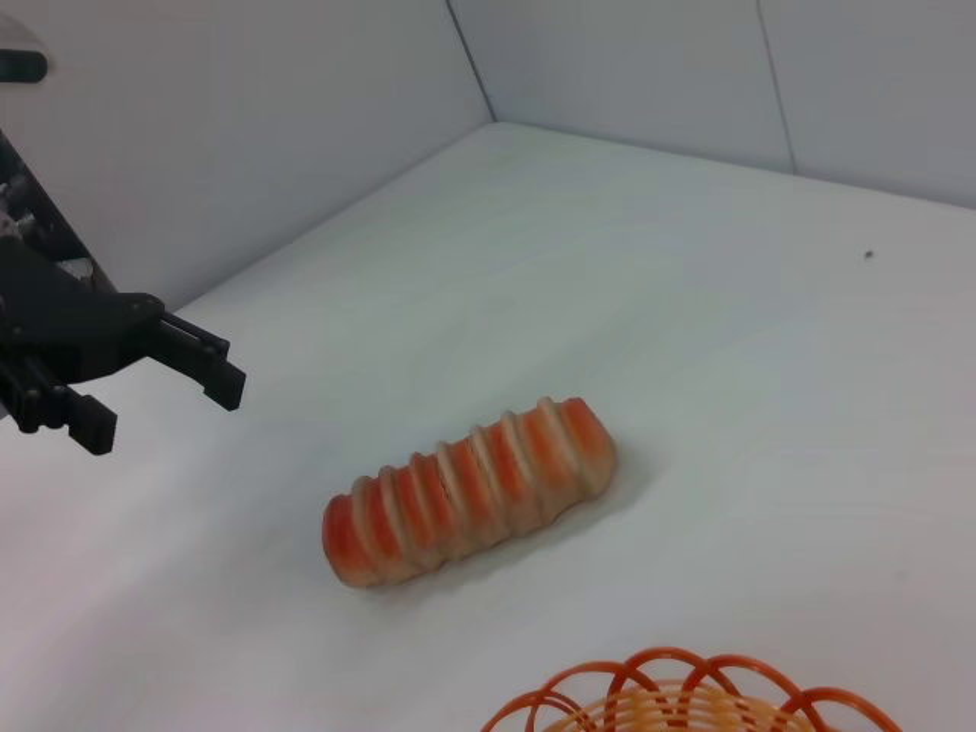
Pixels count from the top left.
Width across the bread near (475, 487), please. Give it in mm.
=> 55 mm
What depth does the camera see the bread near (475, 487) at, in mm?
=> 421 mm, roughly.
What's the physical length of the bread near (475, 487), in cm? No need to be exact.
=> Best guess, 14 cm.
